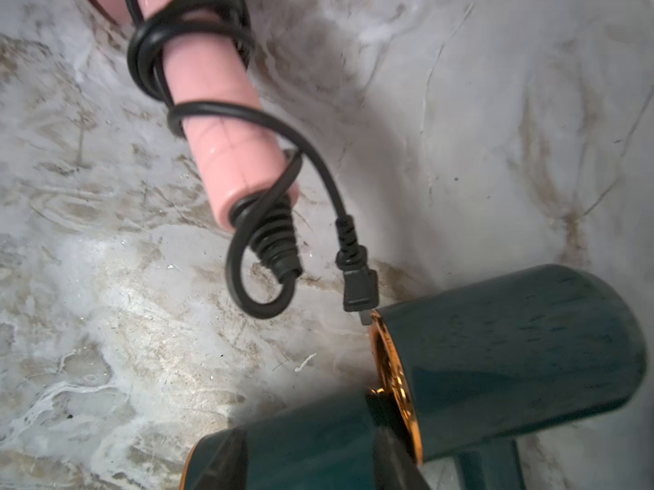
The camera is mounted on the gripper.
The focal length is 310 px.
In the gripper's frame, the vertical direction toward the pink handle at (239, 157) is up.
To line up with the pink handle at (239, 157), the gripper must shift left.
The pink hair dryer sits 0.151 metres from the gripper's fingertips.
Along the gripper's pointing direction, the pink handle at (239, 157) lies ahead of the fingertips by 0.063 metres.
